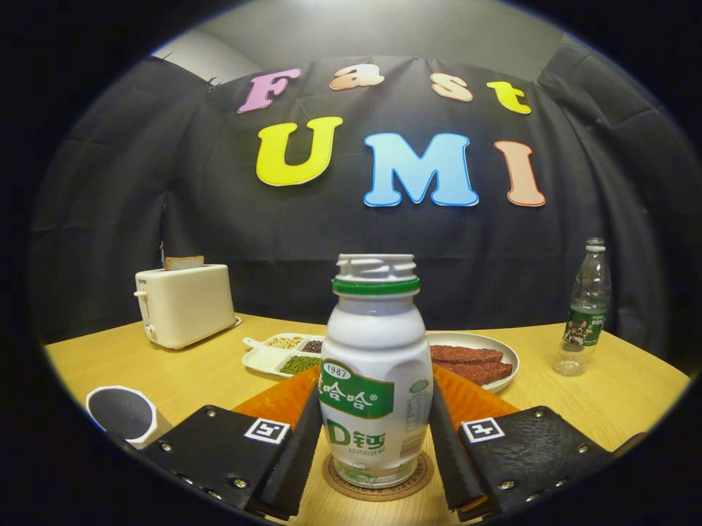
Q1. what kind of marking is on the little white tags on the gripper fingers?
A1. black-and-white square fiducial patterns

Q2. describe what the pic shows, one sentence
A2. A fisheye view of a two-finger gripper around an open white and green bottle on a wooden table, with a toaster, food dishes and a clear bottle behind it and colorful letters spelling "Fast UMI" on a black curtain.

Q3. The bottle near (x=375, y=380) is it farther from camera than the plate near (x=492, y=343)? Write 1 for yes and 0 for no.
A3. 0

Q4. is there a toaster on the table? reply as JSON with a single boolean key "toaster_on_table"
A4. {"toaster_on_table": true}

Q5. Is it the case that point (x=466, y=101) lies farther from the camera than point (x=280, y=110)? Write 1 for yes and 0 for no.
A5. 0

